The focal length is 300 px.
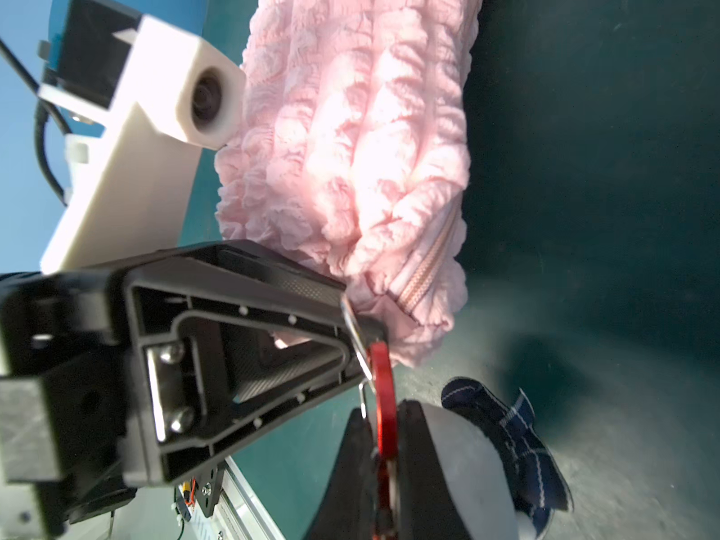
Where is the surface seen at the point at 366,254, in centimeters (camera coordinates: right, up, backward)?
(0.3, 0.6, -12.4)

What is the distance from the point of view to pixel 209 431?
110mm

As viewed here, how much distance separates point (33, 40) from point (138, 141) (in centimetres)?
63.7

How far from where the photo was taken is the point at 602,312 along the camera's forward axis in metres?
0.15

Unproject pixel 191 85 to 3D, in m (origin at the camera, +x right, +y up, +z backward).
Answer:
(-0.058, 0.059, -0.103)

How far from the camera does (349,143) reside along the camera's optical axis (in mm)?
129

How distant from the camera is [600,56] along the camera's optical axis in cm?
15.7

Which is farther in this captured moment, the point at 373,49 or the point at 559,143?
the point at 559,143

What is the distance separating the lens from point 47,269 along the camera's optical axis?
10.1 centimetres

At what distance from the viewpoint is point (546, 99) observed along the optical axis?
17.4 centimetres

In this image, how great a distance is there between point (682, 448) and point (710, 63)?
16.1 cm

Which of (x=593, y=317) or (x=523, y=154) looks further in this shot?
(x=523, y=154)

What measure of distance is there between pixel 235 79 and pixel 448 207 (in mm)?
96

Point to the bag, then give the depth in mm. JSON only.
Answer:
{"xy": [358, 140], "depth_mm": 130}

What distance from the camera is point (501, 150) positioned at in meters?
0.19

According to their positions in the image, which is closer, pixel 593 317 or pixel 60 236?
pixel 60 236

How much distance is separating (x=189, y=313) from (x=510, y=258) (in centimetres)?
17.0

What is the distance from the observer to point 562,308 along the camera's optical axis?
163 mm
